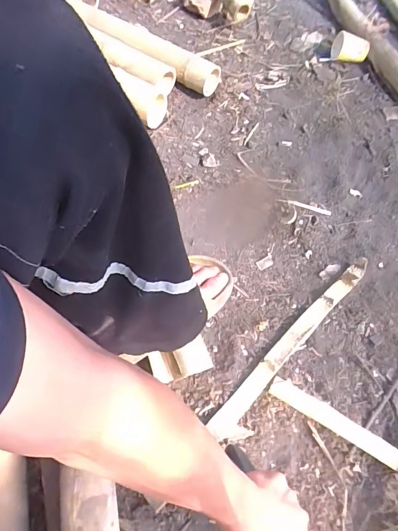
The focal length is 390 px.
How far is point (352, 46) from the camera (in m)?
0.995
